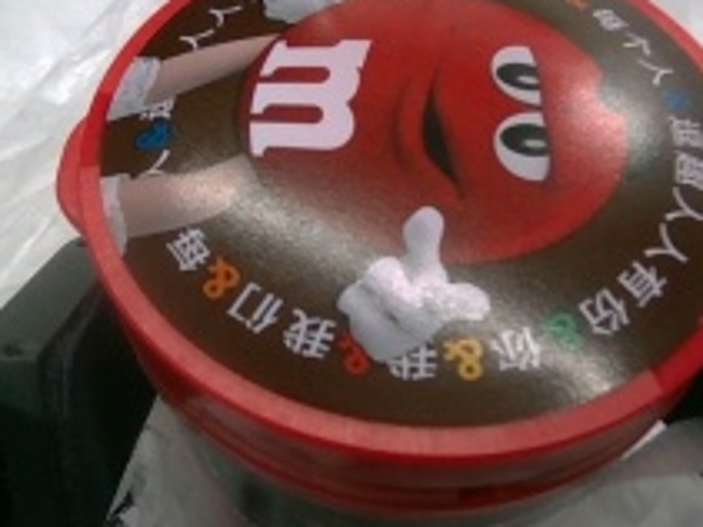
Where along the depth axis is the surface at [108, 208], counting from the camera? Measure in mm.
66 millimetres
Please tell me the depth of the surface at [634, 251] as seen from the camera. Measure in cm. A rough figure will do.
6 centimetres
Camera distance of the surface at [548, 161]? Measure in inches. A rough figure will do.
3 inches
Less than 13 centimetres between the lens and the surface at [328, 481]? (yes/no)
yes
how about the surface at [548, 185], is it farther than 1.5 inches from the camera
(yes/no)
yes
